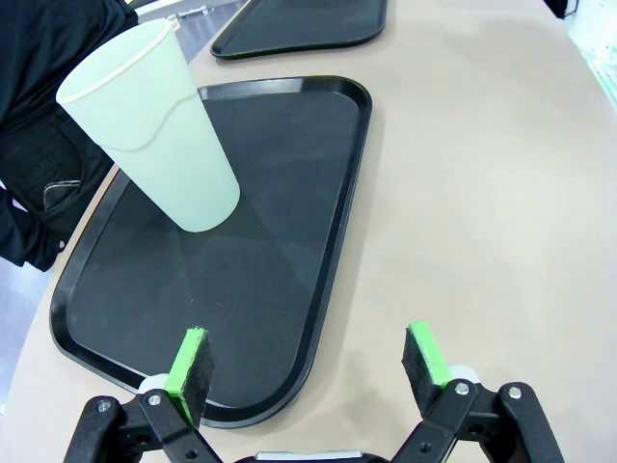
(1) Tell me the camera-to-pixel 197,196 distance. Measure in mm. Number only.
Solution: 250
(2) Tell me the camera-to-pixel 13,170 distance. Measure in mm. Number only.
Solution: 350
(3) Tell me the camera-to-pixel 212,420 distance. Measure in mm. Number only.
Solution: 187
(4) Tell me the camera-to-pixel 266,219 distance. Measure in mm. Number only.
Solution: 275
